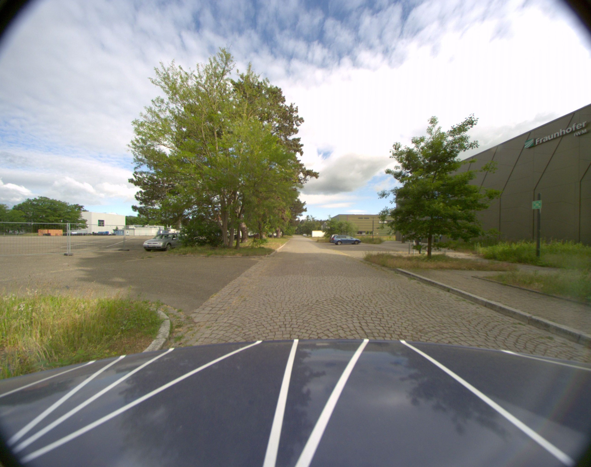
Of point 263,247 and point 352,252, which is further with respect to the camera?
point 263,247

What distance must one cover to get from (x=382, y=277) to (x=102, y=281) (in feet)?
32.5

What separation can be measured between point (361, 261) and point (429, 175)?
20.2 feet

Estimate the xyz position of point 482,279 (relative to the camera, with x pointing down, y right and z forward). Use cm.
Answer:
(153, 657, 732)

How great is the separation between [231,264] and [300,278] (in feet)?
16.0

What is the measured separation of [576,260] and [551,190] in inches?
357

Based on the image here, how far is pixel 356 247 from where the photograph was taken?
25055mm

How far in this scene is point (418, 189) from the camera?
9421 millimetres

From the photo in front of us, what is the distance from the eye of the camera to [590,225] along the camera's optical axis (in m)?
13.6

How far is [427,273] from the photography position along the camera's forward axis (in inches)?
333

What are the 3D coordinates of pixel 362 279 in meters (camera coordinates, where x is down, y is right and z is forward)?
(1.60, 2.43, 7.64)

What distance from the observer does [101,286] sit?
6362mm

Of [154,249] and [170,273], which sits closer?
[170,273]

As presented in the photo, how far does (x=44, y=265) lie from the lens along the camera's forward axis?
32.3 ft

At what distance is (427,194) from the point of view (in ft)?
31.5

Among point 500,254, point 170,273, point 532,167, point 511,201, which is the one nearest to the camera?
point 170,273

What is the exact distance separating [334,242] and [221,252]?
19.8 metres

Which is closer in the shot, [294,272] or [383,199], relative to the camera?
[294,272]

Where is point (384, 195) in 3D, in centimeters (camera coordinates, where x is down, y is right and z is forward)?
(-218, 474, 1119)

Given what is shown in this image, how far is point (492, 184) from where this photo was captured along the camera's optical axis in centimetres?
2042

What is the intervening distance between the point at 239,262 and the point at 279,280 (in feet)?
17.2

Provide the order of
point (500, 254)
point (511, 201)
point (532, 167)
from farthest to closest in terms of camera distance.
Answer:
point (511, 201) > point (532, 167) > point (500, 254)

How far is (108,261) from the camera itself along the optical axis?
37.6 feet
